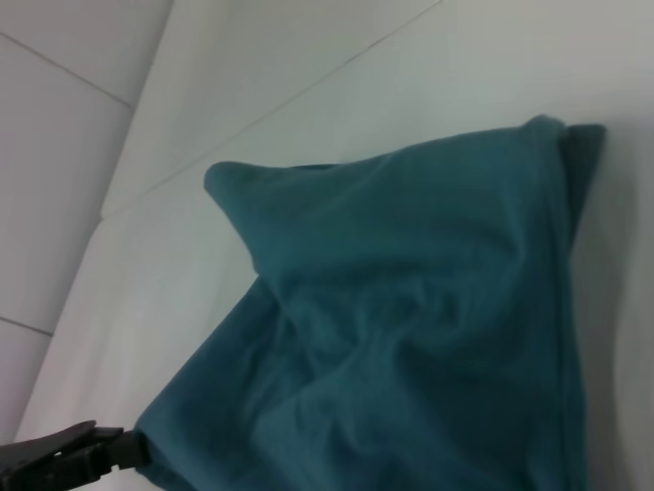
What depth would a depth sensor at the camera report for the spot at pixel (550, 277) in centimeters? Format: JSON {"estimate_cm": 26.3}
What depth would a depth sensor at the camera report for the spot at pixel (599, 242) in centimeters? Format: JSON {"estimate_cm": 26.3}
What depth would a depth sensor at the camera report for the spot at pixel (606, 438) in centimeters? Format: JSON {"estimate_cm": 22.9}
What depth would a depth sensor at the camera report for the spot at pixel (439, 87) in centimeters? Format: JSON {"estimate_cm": 39.3}
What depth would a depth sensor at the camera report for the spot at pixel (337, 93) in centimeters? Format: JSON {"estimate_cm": 49.5}
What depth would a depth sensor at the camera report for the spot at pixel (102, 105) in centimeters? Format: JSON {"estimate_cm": 98.3}
